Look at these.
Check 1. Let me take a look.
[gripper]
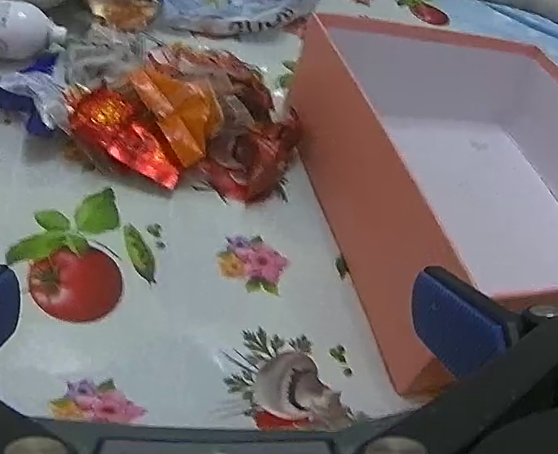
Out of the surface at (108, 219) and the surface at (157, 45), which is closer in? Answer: the surface at (108, 219)
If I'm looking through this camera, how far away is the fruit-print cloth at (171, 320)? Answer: 42.6 centimetres
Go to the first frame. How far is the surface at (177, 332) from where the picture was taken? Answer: 42.1 centimetres
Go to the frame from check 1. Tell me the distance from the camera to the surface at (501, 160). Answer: 68.7 centimetres
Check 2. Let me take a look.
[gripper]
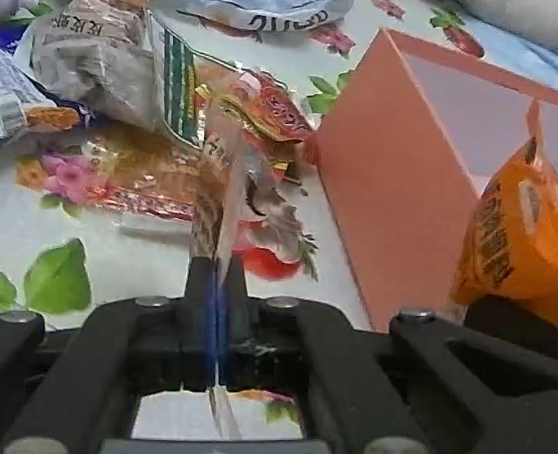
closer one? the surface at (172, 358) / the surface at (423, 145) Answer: the surface at (172, 358)
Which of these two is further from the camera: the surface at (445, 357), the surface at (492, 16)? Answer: the surface at (492, 16)
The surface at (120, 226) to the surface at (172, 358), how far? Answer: 26.3 centimetres
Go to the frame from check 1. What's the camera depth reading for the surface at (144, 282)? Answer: 44.1 centimetres
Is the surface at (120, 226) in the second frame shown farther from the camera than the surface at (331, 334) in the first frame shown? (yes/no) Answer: no
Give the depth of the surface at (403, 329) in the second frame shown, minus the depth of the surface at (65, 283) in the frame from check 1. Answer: -31.7 centimetres
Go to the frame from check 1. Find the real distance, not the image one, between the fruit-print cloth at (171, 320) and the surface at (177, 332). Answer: 1.1 centimetres
